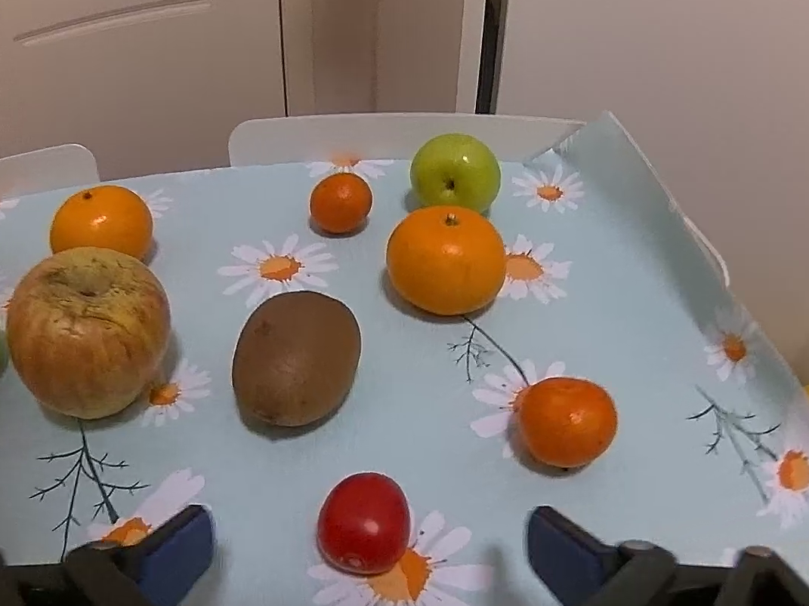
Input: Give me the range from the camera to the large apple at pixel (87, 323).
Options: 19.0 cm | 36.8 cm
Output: 19.0 cm
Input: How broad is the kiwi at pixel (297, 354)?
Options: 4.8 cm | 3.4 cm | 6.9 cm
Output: 4.8 cm
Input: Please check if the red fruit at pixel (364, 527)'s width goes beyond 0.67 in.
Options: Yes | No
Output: Yes
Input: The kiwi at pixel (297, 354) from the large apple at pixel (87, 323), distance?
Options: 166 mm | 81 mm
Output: 81 mm
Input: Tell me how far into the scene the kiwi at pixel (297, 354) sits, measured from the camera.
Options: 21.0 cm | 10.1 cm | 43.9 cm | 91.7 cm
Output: 21.0 cm
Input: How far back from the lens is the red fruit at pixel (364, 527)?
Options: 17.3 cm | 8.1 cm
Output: 17.3 cm
